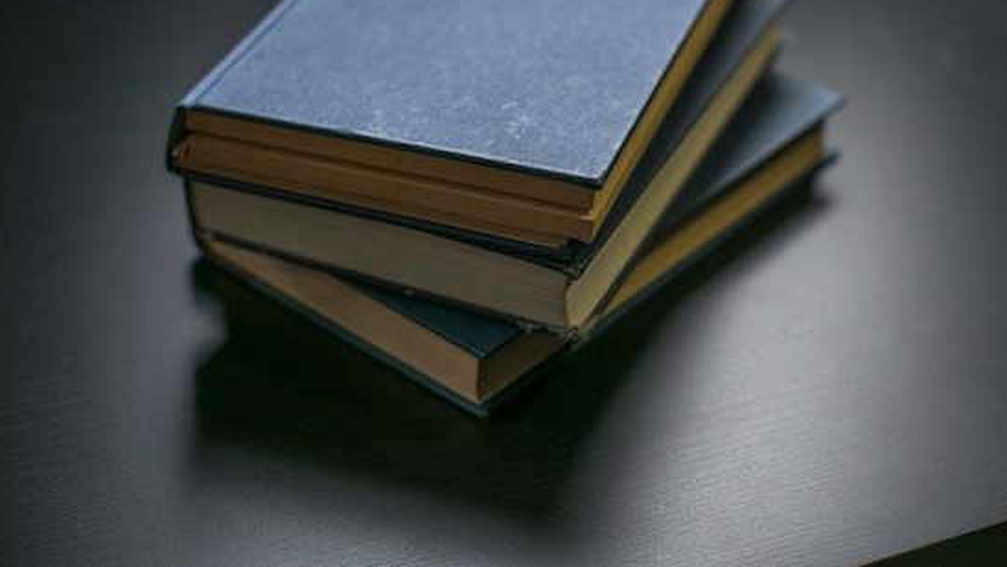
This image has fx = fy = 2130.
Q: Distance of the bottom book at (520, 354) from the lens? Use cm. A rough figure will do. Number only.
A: 74
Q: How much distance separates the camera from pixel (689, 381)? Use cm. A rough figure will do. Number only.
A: 75
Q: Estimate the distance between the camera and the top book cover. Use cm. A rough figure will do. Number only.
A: 77
